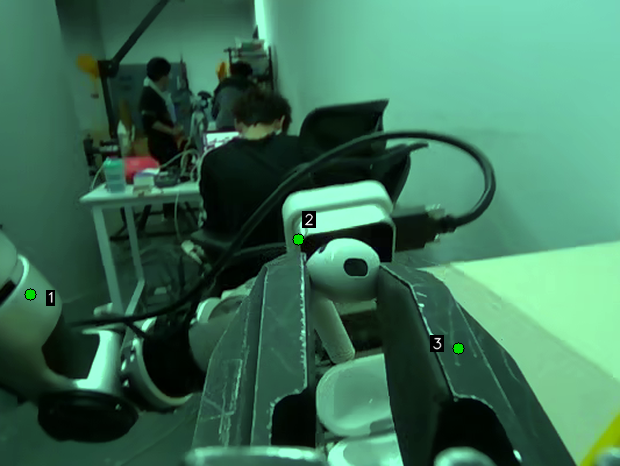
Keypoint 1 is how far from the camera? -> Its depth is about 26.5 centimetres.
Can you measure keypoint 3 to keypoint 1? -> Straight line: 27.3 centimetres.
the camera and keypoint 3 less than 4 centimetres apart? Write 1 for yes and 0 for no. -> 0
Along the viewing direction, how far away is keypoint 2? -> Estimated at 17.3 centimetres.
